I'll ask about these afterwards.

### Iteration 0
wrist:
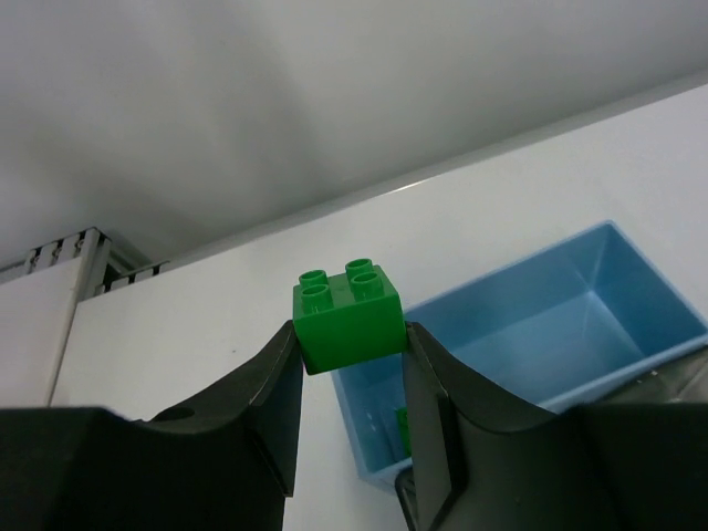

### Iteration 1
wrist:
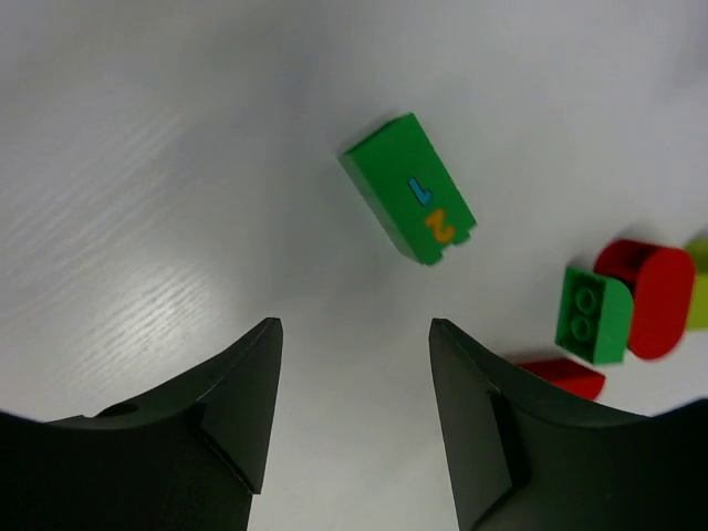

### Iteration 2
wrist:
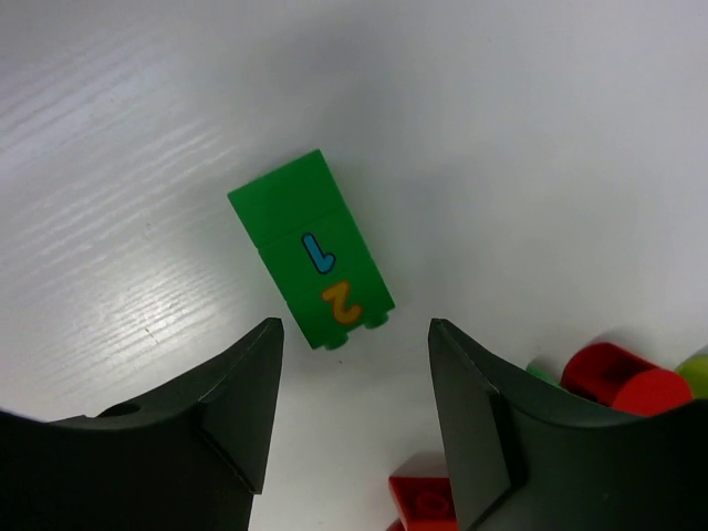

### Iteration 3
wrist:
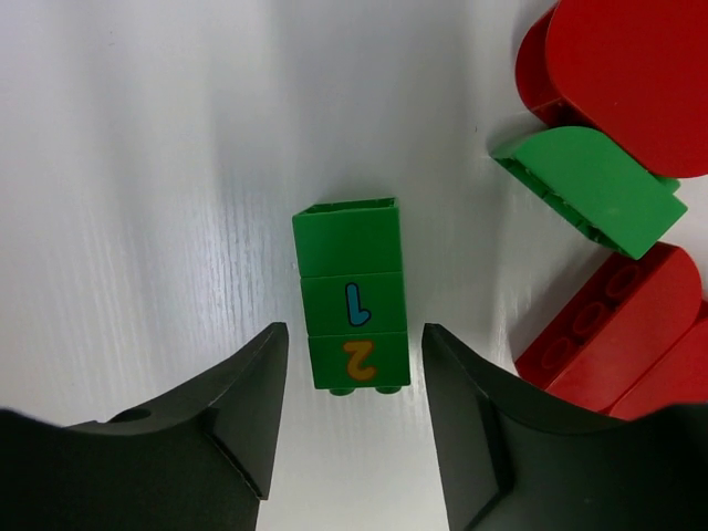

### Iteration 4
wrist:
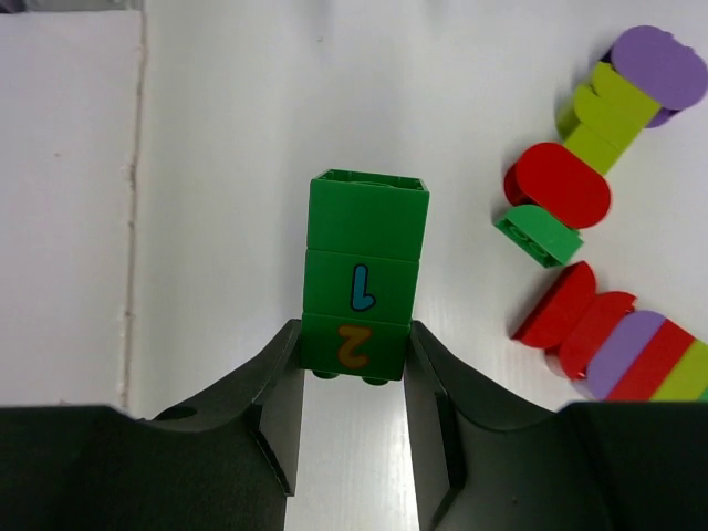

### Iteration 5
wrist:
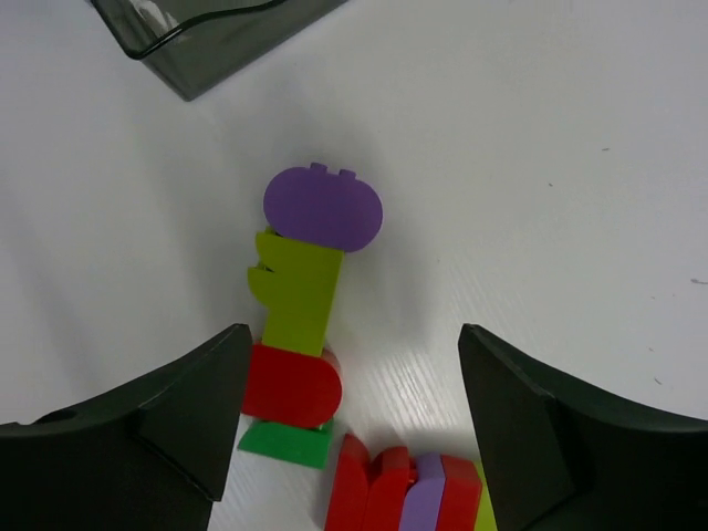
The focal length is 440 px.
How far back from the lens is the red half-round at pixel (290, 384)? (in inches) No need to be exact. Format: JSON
{"result_in": 9}
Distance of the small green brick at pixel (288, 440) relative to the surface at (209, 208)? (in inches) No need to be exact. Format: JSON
{"result_in": 5}
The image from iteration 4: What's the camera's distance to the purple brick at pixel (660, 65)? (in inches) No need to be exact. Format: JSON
{"result_in": 10}
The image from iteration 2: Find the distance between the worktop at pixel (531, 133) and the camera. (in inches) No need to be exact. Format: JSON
{"result_in": 7}
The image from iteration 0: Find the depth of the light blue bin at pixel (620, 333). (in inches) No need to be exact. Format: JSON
{"result_in": 10}
